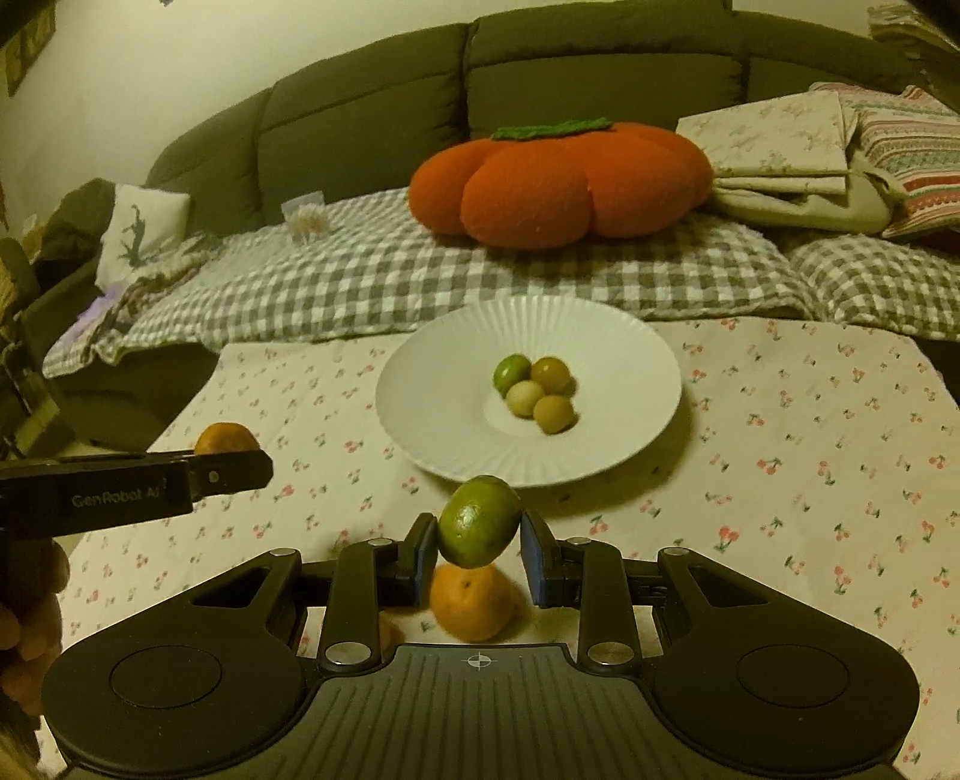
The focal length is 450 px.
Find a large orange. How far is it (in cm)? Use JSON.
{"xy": [471, 602], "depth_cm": 19.3}
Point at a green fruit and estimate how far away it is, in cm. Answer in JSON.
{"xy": [481, 513], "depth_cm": 13.0}
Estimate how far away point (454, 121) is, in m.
0.807
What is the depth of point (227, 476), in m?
0.170
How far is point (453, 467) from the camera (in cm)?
25.2
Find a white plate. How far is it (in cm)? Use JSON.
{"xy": [441, 410], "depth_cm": 32.0}
